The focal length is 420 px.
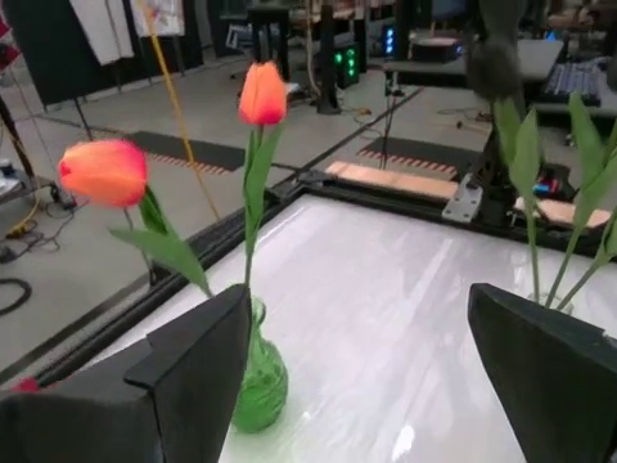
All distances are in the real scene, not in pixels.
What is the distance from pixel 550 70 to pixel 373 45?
453.8cm

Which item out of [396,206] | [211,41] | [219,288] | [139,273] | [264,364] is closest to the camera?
[264,364]

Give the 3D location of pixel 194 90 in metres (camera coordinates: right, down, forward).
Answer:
(-1.405, -1.744, 5.216)

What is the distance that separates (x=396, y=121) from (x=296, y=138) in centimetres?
96.6

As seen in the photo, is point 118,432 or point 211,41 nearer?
point 118,432

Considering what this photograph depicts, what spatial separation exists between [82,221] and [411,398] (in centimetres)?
269.4

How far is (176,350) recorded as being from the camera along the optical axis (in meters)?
0.070

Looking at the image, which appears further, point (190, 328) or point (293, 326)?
point (293, 326)

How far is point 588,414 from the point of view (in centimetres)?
6.4

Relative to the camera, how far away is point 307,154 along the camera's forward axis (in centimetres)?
327.6

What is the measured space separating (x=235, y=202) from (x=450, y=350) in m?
2.311

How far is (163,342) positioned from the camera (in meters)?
0.072

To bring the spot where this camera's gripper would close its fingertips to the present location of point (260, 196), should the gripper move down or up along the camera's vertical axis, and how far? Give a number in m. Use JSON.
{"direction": "up", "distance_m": 0.048}

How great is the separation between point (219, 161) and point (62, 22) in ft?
8.990

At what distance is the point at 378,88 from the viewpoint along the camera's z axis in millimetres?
4779

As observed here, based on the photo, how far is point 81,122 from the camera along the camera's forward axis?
419.3 cm

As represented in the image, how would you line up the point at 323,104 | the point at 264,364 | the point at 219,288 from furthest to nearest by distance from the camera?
the point at 323,104, the point at 219,288, the point at 264,364

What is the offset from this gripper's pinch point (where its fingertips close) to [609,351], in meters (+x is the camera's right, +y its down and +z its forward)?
(0.036, 0.000, -0.043)

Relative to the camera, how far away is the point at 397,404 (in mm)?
428

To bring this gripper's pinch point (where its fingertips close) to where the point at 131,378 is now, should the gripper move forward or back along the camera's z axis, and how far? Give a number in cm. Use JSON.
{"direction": "back", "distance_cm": 4.8}

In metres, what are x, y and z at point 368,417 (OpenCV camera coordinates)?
(0.061, 0.189, 0.419)

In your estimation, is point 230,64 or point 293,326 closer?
point 293,326

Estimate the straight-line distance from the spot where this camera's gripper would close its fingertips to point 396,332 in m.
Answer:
0.432

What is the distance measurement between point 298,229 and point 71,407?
699mm

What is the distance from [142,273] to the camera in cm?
214.2

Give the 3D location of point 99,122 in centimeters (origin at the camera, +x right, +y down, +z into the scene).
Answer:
(-211.6, -110.1, 428.6)

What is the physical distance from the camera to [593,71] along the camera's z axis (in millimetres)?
1292
